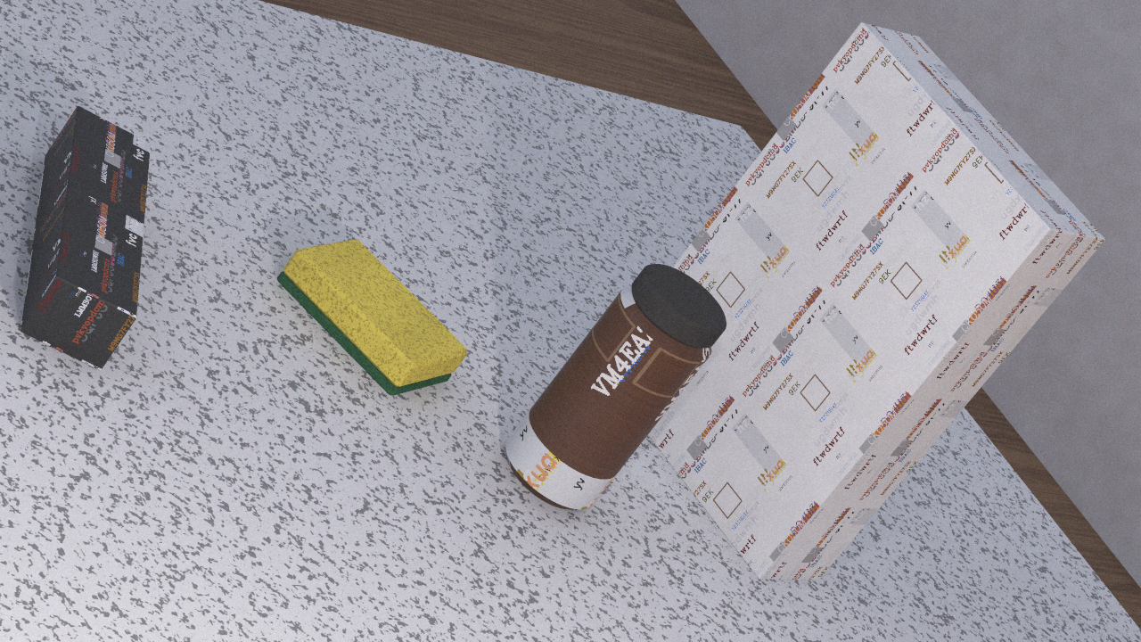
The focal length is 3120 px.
How far off is the sponge seen at x=373, y=316 from the spot at x=619, y=32? Roughly is fine. -> Close to 307 centimetres.
What distance is the box seen at x=860, y=300 from the camera at? Roughly is fine. -> Looks like 181 centimetres.
Is the jar seen at x=615, y=387 less than 400 centimetres out from the lens? True or false? -> True
In the actual world, the spot at x=993, y=157 is how far from the box seen at x=860, y=300? Roughly is fine. -> The distance is about 11 centimetres.
